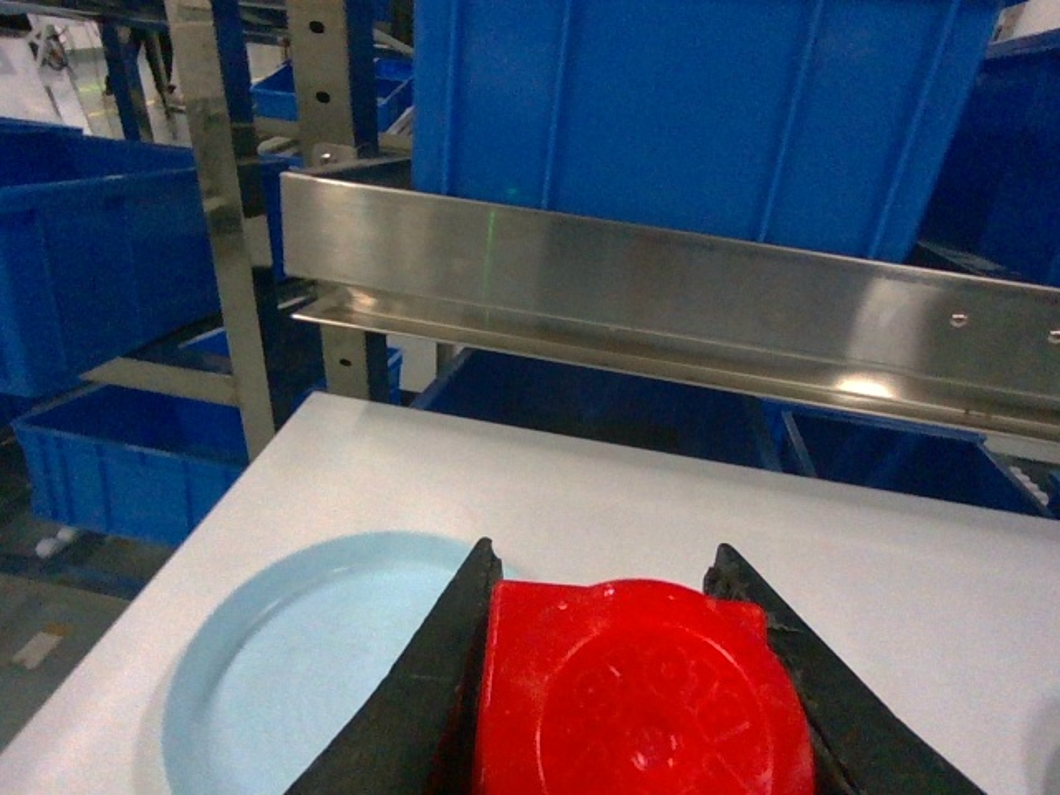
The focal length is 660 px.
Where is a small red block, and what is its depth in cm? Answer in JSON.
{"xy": [638, 694], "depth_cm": 6.6}
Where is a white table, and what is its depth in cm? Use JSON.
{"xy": [663, 499], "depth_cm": 47.2}
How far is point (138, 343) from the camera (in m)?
0.680
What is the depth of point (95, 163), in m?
0.910
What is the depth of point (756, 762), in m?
0.060
